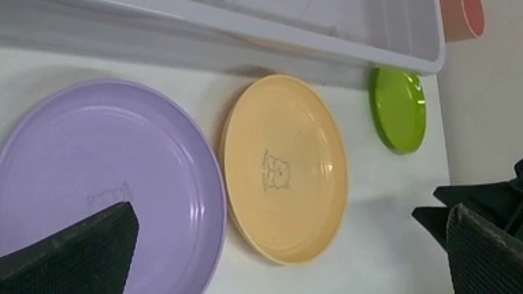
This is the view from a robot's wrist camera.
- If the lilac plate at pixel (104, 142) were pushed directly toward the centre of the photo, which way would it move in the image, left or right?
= right
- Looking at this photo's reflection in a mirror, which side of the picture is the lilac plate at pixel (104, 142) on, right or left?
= right
